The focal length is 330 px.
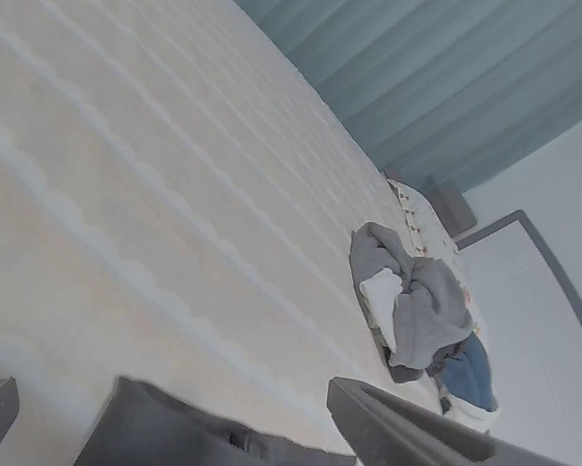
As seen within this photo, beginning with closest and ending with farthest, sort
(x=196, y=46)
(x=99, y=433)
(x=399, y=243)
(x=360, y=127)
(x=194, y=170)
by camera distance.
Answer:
(x=99, y=433), (x=194, y=170), (x=196, y=46), (x=399, y=243), (x=360, y=127)

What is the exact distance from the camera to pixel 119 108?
0.22 m

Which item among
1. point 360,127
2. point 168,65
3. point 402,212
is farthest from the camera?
point 360,127

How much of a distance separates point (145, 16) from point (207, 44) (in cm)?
13.3

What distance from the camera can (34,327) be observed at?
4.27 inches

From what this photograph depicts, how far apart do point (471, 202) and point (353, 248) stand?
145.8 cm

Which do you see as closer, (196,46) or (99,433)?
(99,433)

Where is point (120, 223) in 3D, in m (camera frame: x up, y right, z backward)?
(0.005, -0.098, -0.175)

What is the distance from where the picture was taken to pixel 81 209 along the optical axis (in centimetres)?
15.5

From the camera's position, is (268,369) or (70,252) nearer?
(70,252)

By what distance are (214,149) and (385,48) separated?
1298 mm

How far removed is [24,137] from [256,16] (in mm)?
1356

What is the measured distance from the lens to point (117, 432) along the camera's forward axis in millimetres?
112

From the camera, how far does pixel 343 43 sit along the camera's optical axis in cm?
130.0

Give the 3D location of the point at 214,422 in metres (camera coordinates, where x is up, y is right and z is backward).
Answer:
(-0.101, -0.035, -0.160)

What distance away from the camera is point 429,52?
1.32 meters

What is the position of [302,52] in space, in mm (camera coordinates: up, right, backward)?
(746, 84, -1323)

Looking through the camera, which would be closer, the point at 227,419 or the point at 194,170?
the point at 227,419

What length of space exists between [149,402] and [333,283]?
29.5 cm

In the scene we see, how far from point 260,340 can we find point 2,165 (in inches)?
8.08

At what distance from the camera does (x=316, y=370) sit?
28.7 cm

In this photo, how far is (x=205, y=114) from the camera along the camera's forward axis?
334mm

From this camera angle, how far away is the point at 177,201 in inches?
9.05
